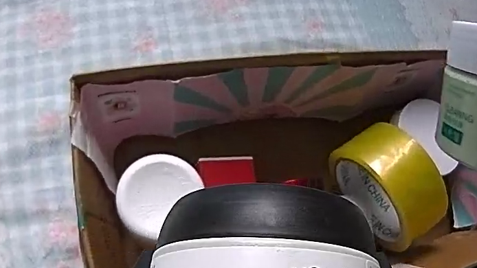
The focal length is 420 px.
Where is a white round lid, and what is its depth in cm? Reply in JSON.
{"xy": [148, 190], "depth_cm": 21.9}
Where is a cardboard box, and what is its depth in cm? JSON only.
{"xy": [224, 109], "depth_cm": 32.3}
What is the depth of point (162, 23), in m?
0.371
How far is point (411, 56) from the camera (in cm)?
31.0
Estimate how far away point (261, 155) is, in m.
0.352
